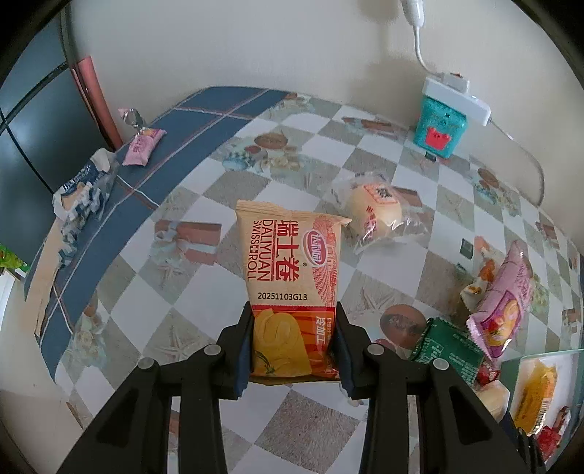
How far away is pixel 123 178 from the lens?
0.293 m

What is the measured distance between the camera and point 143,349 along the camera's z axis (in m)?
0.169

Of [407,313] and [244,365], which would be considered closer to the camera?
[244,365]

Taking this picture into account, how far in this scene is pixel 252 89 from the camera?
426 mm

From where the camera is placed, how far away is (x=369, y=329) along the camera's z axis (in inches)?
6.98

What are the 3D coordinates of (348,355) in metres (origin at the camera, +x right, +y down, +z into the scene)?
(0.021, 0.039, 0.075)

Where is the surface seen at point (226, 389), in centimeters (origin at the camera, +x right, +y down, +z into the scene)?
(-2.2, 4.6, 6.2)

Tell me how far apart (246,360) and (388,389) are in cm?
5.4

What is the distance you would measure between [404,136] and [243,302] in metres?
0.366

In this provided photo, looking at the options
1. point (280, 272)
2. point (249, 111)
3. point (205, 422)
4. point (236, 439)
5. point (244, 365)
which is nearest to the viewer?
point (205, 422)

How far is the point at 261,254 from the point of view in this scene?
10.2 cm

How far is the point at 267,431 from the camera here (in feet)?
0.450

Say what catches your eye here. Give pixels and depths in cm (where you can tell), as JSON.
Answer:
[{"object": "small pink packet", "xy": [142, 145], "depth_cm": 28.9}, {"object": "blue-white wrapper", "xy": [84, 193]}, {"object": "orange Swiss roll packet", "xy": [288, 269], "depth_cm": 9.9}]

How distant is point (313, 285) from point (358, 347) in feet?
0.110

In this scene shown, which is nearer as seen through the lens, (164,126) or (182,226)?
(182,226)

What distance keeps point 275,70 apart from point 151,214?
15.69 inches

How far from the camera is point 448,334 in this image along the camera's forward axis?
14.5 centimetres

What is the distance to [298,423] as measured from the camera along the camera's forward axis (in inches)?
5.54
